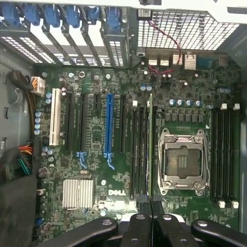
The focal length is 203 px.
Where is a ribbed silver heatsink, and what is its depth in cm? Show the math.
Location: (77, 193)
Edge pixels: (63, 194), (93, 194)
Size in pixels = 93 − 63 = 30 px
Actual size ≈ 4.5 cm
Depth = focal length × actual size / size in pixels = 203 × 4.5 / 30 = 30.4 cm
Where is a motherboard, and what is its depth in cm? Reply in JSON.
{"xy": [62, 165], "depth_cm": 31.1}
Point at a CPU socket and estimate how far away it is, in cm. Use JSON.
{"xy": [183, 163], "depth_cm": 31.4}
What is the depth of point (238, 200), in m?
0.31
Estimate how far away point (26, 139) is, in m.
0.30
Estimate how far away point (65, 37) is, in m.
0.23
